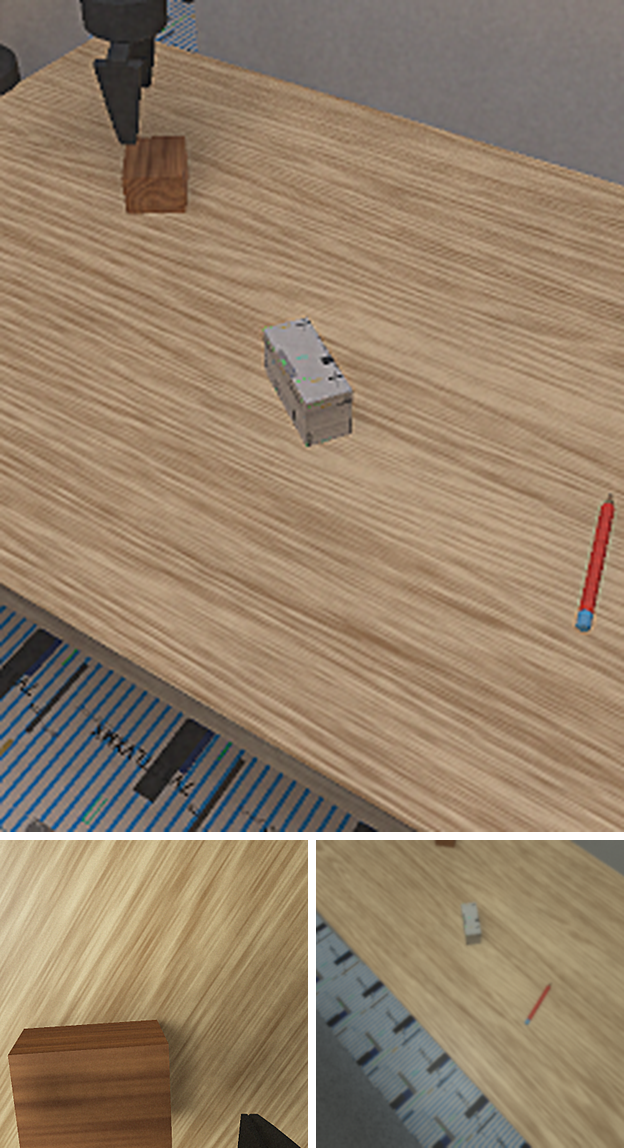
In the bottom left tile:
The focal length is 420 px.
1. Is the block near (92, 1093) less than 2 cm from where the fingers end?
Nope.
